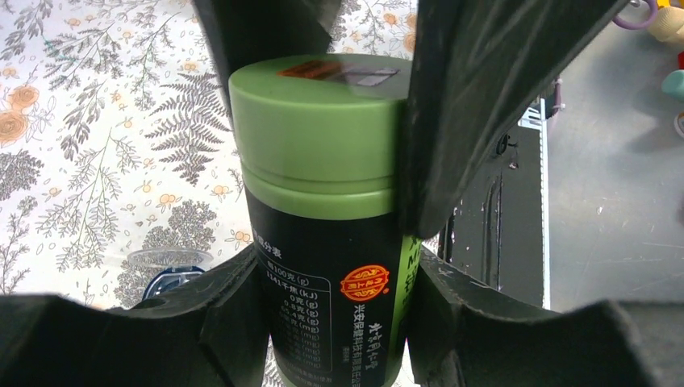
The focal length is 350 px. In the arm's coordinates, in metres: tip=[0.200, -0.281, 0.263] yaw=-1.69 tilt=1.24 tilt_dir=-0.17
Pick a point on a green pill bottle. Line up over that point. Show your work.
Green pill bottle: at (319, 104)
Going straight down, the gripper lands at: (338, 240)
Gap right in the picture ≈ -0.015 m
Gap up in the picture ≈ 0.005 m
Picture right, in the arm's axes = (cos(yaw), sin(yaw)) = (cos(-1.69), sin(-1.69)) = (-0.119, -0.993)
Picture up, in the arm's axes = (-sin(yaw), cos(yaw)) = (0.993, -0.119)
Move = gap right × picture right + gap up × picture up = -0.015 × (-0.119, -0.993) + 0.005 × (0.993, -0.119) = (0.007, 0.014) m
Goal = tip + move = (0.200, -0.281) + (0.007, 0.014) = (0.207, -0.267) m
Distance to move = √(0.007² + 0.014²) = 0.016 m
Lined up already (within 0.02 m)? 0.016 < 0.02, so yes
